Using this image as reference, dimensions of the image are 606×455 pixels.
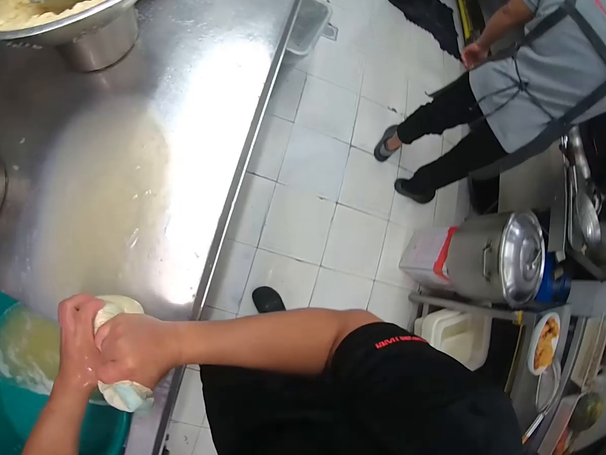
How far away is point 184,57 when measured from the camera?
0.448 m

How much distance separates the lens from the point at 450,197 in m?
1.754

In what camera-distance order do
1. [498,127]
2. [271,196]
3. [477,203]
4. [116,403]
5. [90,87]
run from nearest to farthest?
[116,403], [90,87], [498,127], [271,196], [477,203]

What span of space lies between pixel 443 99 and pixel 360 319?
3.520 feet

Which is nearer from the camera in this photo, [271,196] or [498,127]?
[498,127]

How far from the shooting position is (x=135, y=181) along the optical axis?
0.412 m

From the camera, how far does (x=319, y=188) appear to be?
1.446 meters

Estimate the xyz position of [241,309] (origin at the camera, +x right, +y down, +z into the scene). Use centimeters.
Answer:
(-25.6, 35.4, 128.2)

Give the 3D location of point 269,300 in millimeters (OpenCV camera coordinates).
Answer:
(-141, 314, 1313)

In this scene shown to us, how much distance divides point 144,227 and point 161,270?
68 millimetres

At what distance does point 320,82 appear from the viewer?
4.905ft

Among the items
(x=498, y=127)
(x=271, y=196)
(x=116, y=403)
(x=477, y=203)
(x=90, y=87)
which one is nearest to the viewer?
(x=116, y=403)

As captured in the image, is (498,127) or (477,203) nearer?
(498,127)

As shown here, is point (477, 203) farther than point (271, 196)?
Yes

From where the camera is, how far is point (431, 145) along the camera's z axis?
166.3 centimetres

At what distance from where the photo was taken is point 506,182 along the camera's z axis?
1.251m

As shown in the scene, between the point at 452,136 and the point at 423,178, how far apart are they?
594mm

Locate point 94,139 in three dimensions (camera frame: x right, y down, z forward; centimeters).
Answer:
(-32.7, -13.9, 39.6)

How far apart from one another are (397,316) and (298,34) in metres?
1.472

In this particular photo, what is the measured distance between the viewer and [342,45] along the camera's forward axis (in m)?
1.568

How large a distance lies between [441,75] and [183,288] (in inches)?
84.99

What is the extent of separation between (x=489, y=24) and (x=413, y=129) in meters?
0.567

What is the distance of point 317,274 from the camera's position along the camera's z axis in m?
1.424
